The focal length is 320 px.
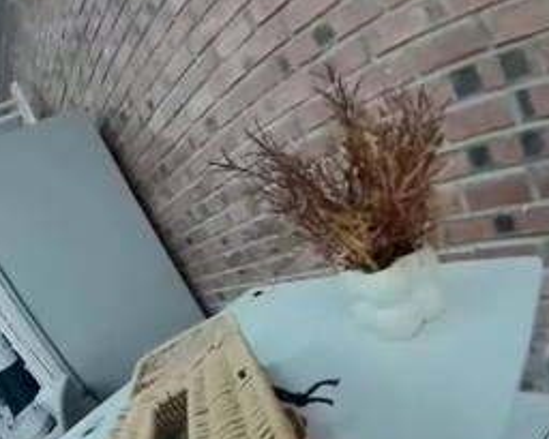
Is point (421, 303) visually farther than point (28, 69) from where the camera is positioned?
No

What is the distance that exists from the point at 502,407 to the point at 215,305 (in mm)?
1095

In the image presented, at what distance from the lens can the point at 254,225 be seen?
0.895 m

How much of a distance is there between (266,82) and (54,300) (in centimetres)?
81.1

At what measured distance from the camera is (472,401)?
201mm

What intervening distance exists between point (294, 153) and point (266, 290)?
306mm

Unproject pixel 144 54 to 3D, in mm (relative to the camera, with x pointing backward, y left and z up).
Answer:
(-893, 351, 482)

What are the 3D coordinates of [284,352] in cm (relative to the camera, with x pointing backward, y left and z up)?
(-41.1, -1.4, -17.8)

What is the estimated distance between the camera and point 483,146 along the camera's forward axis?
496mm

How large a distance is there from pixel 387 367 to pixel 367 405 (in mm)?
54

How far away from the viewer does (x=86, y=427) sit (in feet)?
1.412

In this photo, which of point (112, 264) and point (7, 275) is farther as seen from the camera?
point (112, 264)

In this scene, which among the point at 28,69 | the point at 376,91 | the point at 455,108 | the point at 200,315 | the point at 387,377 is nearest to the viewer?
the point at 387,377

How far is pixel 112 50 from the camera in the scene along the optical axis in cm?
96.7

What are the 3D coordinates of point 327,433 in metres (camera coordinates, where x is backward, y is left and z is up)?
(-0.234, -0.048, -0.180)

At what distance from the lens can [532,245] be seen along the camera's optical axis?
1.583ft

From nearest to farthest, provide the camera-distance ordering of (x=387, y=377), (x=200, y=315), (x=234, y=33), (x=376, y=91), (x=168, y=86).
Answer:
1. (x=387, y=377)
2. (x=376, y=91)
3. (x=234, y=33)
4. (x=168, y=86)
5. (x=200, y=315)

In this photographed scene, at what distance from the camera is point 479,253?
1.810 feet

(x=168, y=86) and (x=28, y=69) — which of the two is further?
(x=28, y=69)

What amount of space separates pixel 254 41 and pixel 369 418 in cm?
71.4

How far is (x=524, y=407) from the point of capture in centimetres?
52.2

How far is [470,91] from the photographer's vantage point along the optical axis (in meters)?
0.482

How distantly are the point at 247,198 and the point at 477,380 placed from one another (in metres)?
0.716
